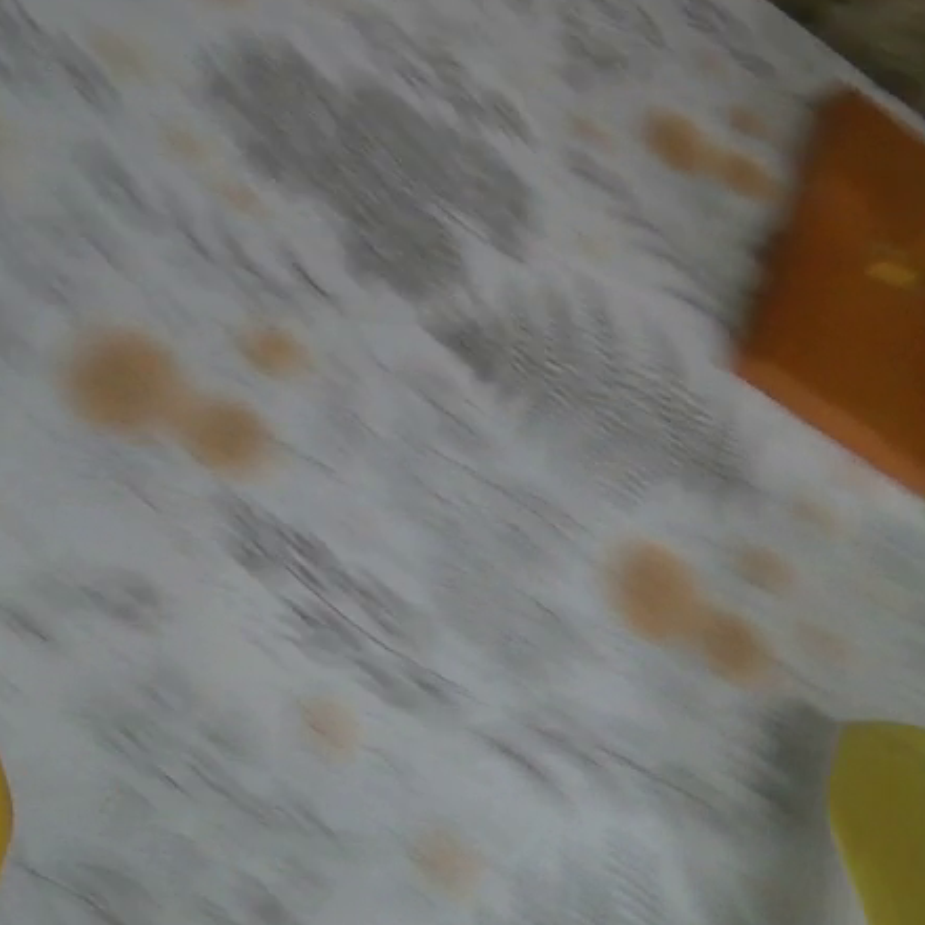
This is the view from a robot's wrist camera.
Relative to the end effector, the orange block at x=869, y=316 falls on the right.
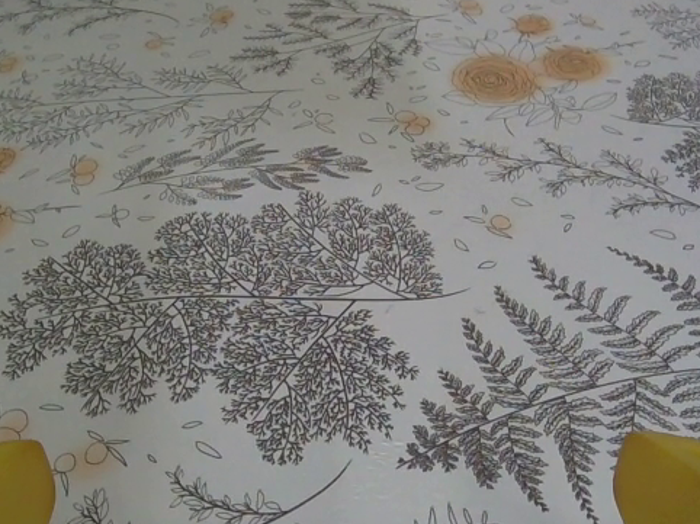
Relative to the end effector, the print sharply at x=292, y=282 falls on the left.
